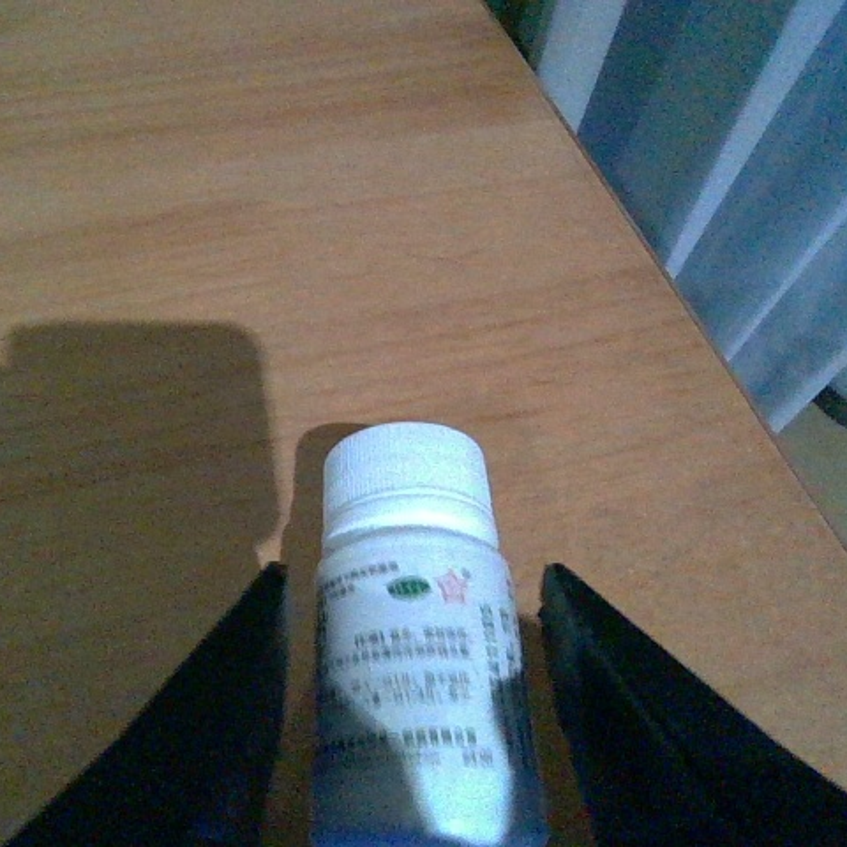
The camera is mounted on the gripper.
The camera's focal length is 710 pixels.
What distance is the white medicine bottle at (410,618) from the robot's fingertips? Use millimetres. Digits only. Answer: 13
